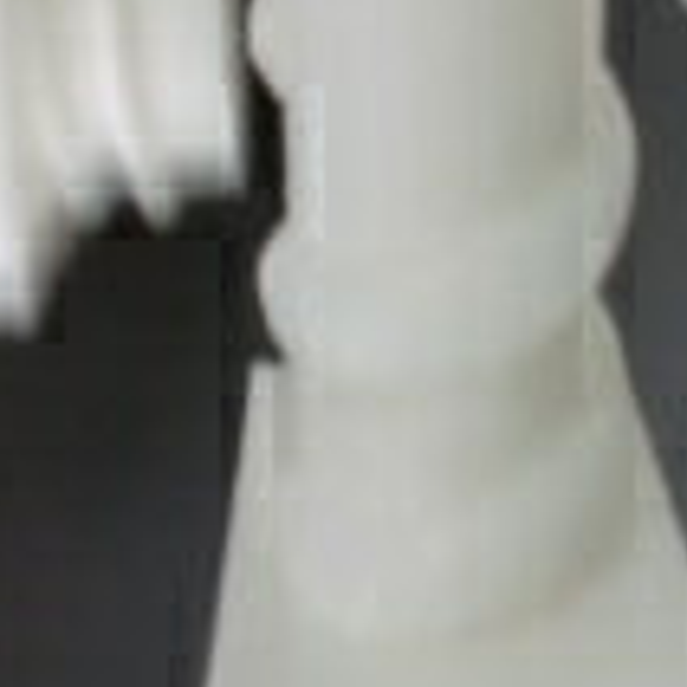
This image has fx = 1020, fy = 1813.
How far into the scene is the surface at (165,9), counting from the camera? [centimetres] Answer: 14.7
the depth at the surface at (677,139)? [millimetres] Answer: 150
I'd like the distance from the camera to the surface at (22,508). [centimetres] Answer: 16.1
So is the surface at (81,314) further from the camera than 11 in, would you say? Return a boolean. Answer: false
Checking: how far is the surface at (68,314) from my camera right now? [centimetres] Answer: 15.6
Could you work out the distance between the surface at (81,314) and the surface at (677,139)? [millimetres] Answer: 90
